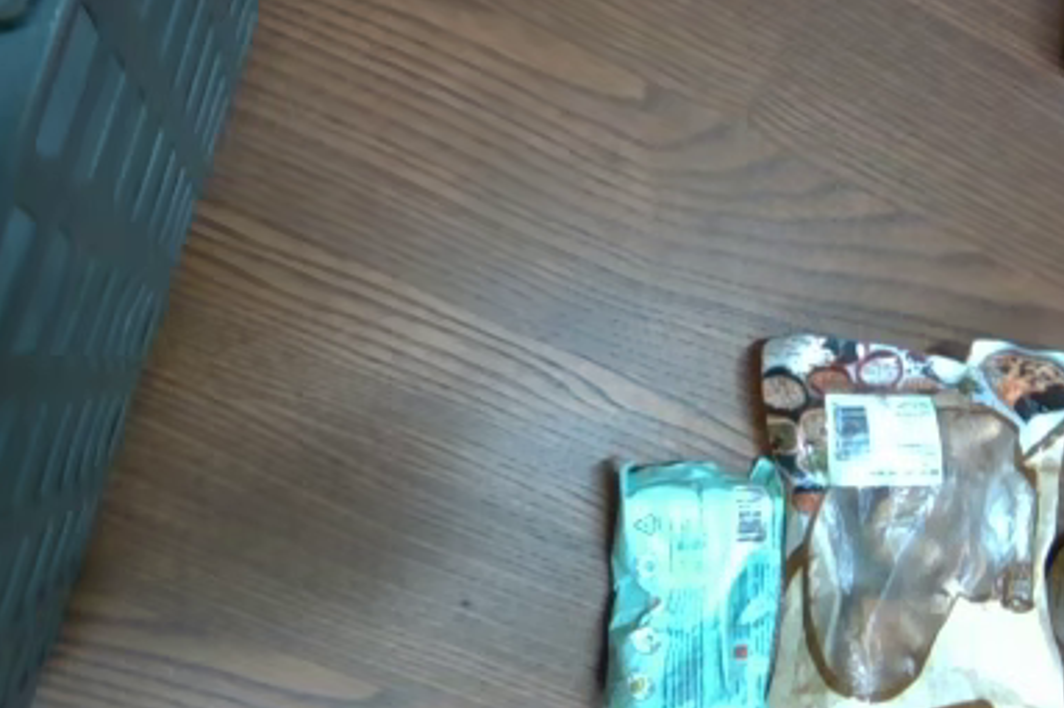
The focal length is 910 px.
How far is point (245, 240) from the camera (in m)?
0.362
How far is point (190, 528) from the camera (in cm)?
36.5
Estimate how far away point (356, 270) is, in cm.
37.2
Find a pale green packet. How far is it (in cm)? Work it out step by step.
Pixel: (701, 515)
Edge pixels: (616, 599), (777, 606)
Span in pixels = √((777 - 616)² + (606 - 599)²) = 161 px
Real span ≈ 6.9 cm
Depth = focal length · real span / span in pixels = 910 · 6.9 / 161 = 39.0 cm
